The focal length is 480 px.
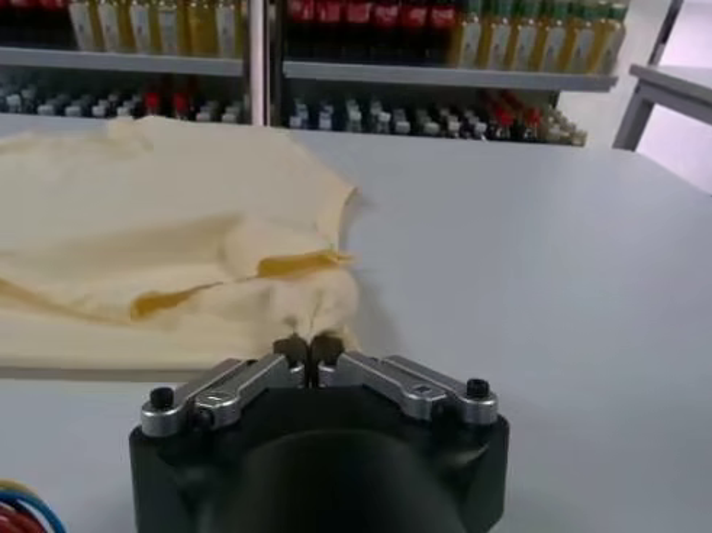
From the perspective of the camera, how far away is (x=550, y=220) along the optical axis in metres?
0.389

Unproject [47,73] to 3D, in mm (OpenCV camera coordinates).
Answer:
(-944, -592, 1402)

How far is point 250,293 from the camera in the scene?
260 mm

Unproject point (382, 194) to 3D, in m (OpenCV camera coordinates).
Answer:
(0.021, -0.059, 0.403)

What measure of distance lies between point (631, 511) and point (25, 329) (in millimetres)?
281

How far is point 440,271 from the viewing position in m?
0.313

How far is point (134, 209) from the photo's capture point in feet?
1.156

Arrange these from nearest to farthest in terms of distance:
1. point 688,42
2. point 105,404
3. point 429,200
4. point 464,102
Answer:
point 105,404 < point 429,200 < point 464,102 < point 688,42

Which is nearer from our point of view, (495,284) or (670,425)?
(670,425)

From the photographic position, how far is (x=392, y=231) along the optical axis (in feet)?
1.156

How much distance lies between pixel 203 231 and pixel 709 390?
0.296 m

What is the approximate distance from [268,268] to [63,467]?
15.1 centimetres

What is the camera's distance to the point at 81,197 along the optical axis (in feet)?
1.185

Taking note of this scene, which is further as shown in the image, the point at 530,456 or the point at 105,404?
the point at 105,404

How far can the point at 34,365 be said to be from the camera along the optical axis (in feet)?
0.778

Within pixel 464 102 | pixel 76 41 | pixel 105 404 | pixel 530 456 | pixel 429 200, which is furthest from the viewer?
pixel 464 102

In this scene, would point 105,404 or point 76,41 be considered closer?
point 105,404

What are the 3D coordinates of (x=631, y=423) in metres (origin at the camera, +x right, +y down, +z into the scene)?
(0.122, 0.070, 0.220)

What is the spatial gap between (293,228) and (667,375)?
23.9 cm

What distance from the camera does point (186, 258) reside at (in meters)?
0.300

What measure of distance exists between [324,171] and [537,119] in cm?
115.3

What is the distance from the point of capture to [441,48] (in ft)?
4.232

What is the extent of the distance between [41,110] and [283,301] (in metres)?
1.361
